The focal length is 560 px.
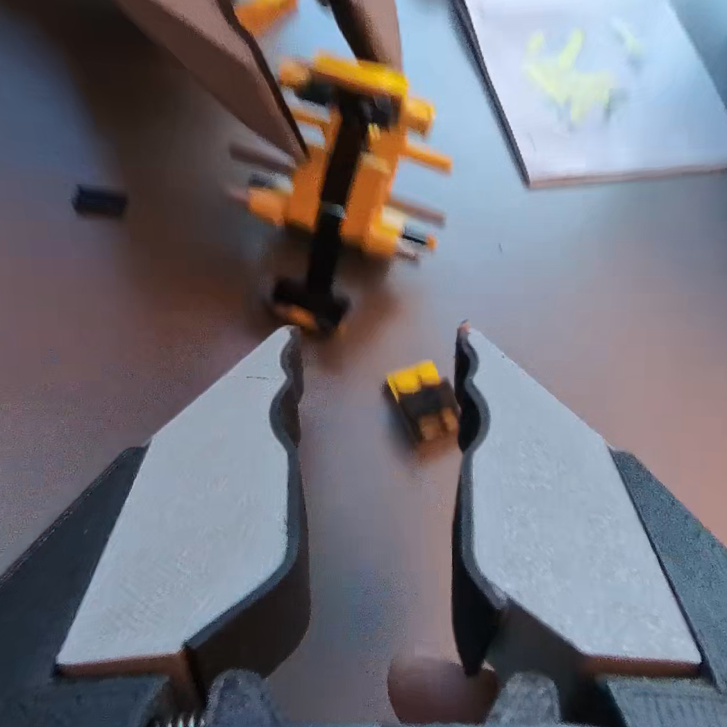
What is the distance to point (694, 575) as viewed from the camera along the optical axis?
0.230ft

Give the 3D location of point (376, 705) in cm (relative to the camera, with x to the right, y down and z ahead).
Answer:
(0.4, 8.7, 13.9)

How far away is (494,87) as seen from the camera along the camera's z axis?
0.236m

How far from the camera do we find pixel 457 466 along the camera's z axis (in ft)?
0.550

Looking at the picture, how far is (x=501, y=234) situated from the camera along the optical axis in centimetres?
20.7

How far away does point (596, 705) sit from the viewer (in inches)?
2.35

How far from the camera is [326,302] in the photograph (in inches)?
6.83

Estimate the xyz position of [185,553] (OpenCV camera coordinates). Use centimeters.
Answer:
(-2.4, 2.6, 7.5)

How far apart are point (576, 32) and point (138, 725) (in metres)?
0.298

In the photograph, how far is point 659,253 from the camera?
0.209 m

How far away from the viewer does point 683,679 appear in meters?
0.059

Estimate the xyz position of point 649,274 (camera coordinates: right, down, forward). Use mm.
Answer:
(106, -32, 205)

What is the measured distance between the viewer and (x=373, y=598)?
150 millimetres
